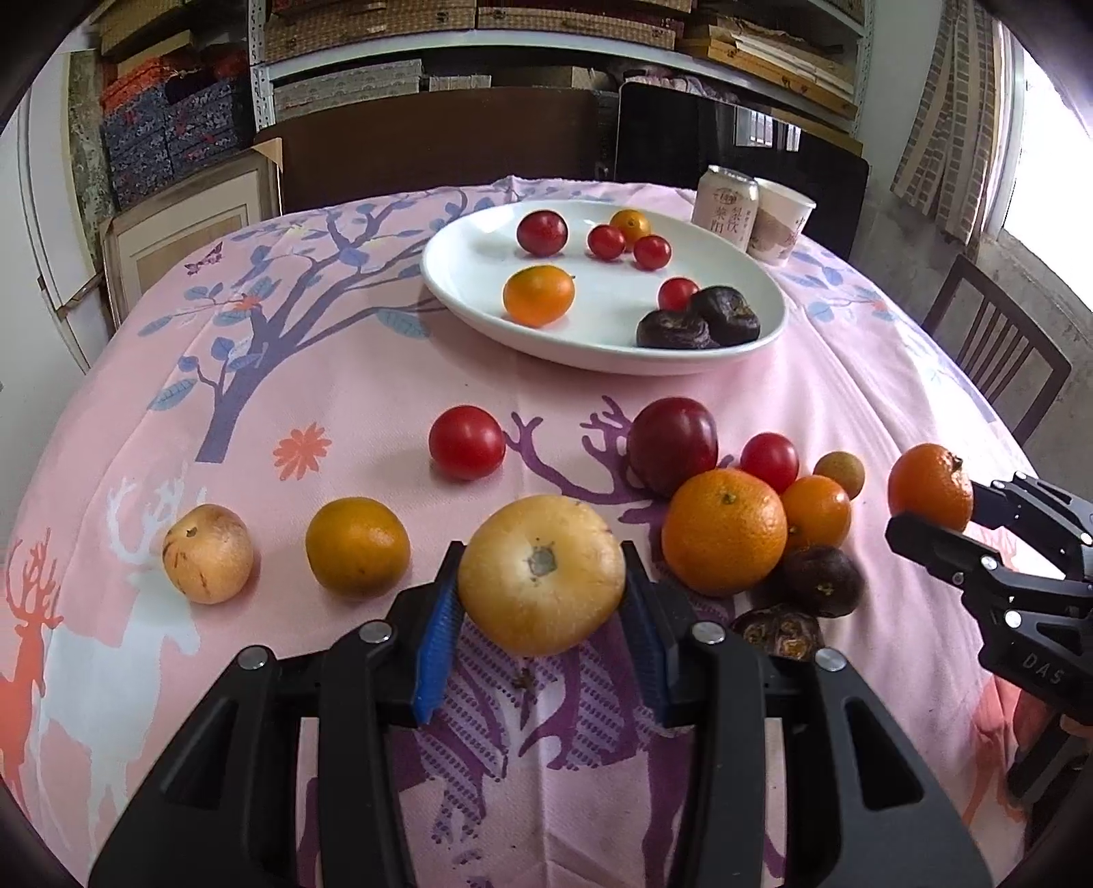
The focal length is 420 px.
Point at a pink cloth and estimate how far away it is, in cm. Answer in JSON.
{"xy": [282, 374], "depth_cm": 21.5}
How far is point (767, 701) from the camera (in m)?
0.062
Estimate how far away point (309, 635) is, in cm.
12.6
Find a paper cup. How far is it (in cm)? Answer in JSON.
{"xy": [783, 207], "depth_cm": 31.7}
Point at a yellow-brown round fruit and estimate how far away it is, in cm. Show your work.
Location: (540, 572)
Edges: (478, 626), (605, 522)
Apparent span = sqrt((605 - 478)**2 + (626 - 522)**2) = 164 px
Physical span ~ 4.1 cm
Depth = focal length * physical span / apparent span = 420 * 4.1 / 164 = 10.5 cm
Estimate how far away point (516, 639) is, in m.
0.093
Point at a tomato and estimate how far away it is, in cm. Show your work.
Location: (464, 436)
Edges: (439, 416), (494, 470)
Apparent span = sqrt((494 - 439)**2 + (470 - 416)**2) = 77 px
Physical span ~ 3.1 cm
Depth = focal length * physical span / apparent span = 420 * 3.1 / 77 = 16.9 cm
